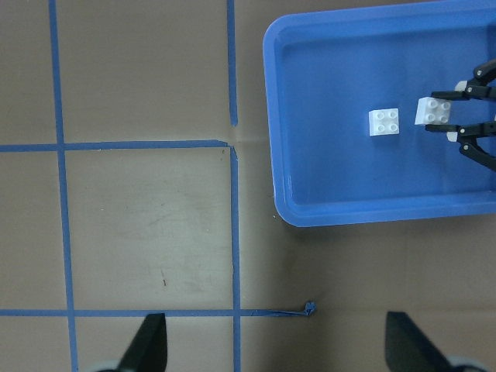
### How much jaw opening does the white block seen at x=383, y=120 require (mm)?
36mm

